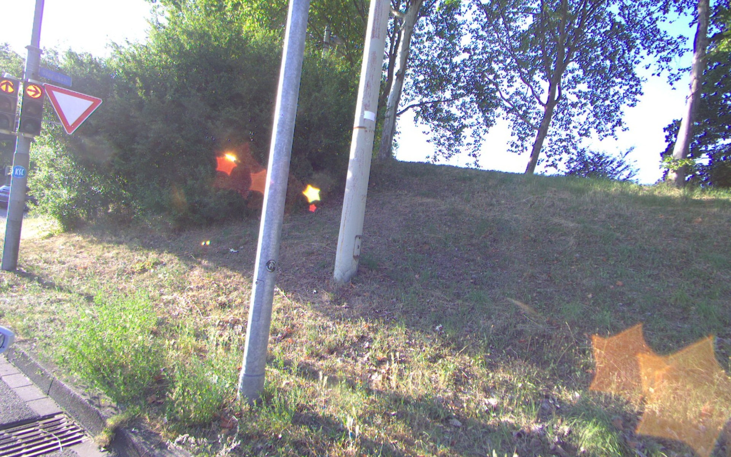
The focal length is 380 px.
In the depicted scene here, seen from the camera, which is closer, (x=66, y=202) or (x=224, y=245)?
(x=224, y=245)

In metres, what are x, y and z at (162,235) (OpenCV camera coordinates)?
(-4.64, -0.07, 8.52)

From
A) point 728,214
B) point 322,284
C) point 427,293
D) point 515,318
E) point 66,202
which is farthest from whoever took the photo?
point 66,202

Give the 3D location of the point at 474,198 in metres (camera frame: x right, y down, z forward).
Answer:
(2.88, -1.05, 10.08)

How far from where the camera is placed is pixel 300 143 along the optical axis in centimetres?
989

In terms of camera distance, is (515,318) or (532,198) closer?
(515,318)

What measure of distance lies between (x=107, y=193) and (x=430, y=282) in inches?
355

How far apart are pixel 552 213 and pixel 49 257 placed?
10770mm

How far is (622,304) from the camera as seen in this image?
479 cm

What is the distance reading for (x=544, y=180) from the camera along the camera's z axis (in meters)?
10.9

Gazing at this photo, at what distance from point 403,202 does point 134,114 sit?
21.8ft

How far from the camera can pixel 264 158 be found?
9.45 meters

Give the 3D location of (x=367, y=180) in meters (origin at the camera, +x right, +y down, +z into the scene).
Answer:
(0.01, -0.85, 5.71)

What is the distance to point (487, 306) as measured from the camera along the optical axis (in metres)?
4.73

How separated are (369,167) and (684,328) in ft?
14.2

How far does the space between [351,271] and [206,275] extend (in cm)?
251

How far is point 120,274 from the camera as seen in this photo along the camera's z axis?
259 inches

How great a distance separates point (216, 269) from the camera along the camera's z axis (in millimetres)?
6535

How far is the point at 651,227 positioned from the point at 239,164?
895 cm

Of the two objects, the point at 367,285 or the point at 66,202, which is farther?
the point at 66,202

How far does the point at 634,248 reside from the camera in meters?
6.76

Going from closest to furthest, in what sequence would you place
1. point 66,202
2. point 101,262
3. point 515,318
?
point 515,318, point 101,262, point 66,202

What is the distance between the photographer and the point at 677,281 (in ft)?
18.5
